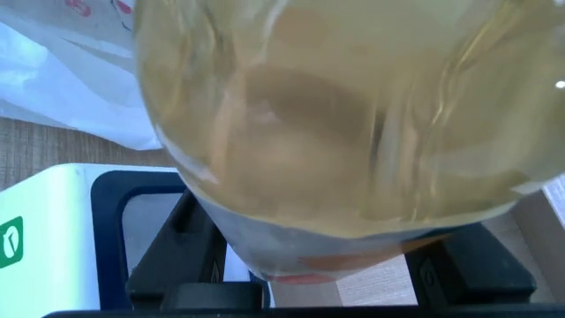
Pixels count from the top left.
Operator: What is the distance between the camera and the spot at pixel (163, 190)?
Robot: 14.5 centimeters
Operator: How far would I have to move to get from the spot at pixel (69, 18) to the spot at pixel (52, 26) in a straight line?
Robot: 1.6 centimeters
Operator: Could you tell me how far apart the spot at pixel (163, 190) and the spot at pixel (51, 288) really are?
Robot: 5.7 centimeters
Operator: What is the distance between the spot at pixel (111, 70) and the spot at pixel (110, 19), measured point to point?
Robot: 5.3 centimeters
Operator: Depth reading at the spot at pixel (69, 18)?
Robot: 20.1 centimeters
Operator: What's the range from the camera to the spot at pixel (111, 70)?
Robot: 21.1 centimeters
